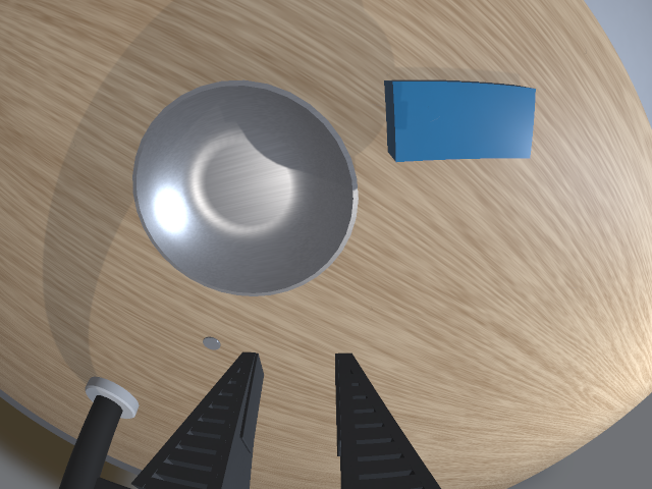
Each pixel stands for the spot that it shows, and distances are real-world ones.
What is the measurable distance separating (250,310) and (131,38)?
239mm

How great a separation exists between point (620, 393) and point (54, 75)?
3.820ft

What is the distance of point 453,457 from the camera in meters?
0.514

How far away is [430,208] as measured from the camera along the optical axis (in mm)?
221

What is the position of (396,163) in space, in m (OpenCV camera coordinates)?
(0.048, -0.055, 0.204)

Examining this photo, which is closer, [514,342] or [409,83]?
[409,83]

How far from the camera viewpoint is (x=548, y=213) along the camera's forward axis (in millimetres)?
224

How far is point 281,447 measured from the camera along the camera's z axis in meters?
0.436

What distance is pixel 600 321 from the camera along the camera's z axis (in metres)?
0.310

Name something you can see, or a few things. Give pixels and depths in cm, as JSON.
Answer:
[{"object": "block", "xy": [457, 119], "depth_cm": 16.4}, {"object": "bowl", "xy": [245, 188], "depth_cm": 20.7}, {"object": "coin", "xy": [211, 342], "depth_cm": 29.1}]

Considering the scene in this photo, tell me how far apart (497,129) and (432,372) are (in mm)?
274

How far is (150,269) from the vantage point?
0.805 ft

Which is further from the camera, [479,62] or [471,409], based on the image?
[471,409]

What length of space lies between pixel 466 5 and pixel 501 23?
29 millimetres

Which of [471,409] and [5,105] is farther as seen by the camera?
[471,409]

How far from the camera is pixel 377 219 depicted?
0.740ft

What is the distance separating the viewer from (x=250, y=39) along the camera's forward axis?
0.159m

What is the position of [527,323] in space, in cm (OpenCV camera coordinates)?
(22.7, 8.9, 29.5)
